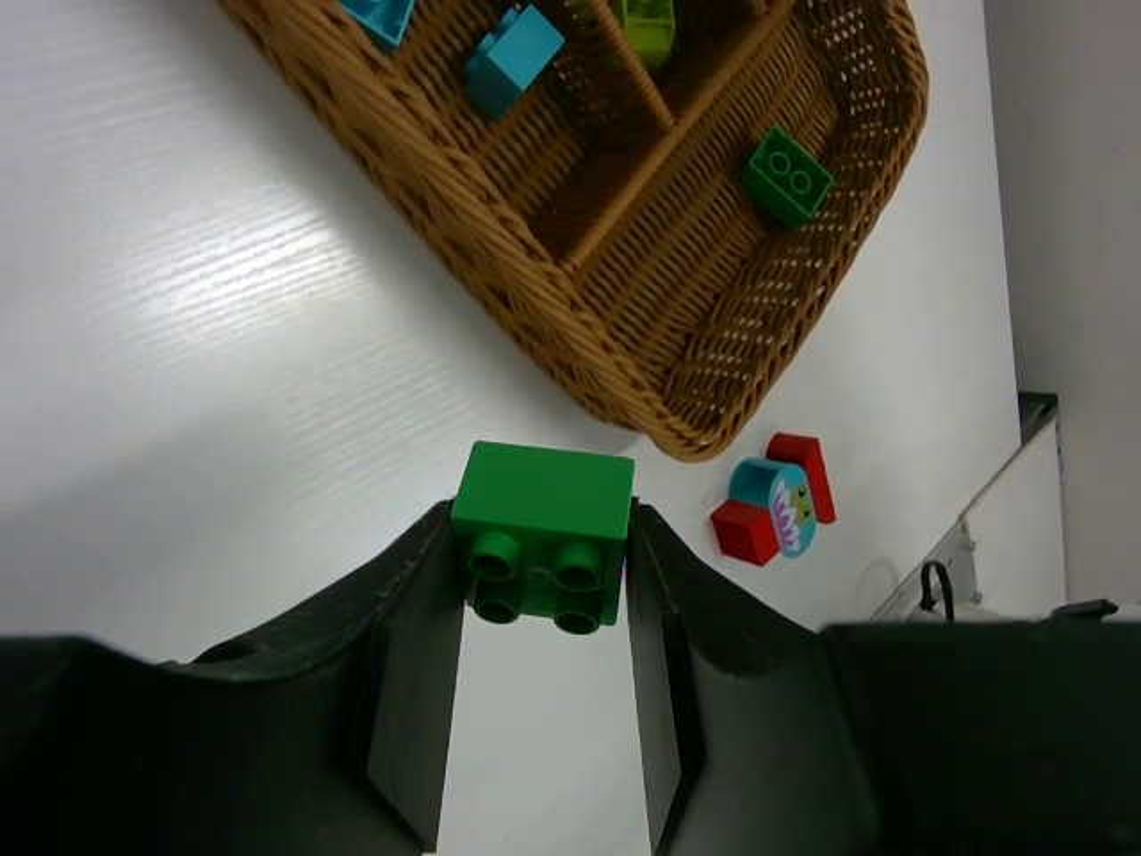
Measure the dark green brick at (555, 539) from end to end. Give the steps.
Actual size ≈ 3.1 cm
Edges: (454, 526), (622, 548)
Size in the image = √((622 − 454)² + (548 − 526)²) = 169 px
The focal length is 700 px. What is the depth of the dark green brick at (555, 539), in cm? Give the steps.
Distance = focal length × actual size ÷ size in the image = 700 × 3.1 ÷ 169 = 12.8 cm
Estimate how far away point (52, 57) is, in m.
0.22
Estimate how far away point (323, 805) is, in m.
0.06
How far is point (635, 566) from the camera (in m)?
0.12
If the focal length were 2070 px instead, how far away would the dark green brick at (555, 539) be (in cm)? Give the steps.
Distance = focal length × actual size ÷ size in the image = 2070 × 3.1 ÷ 169 = 38.0 cm
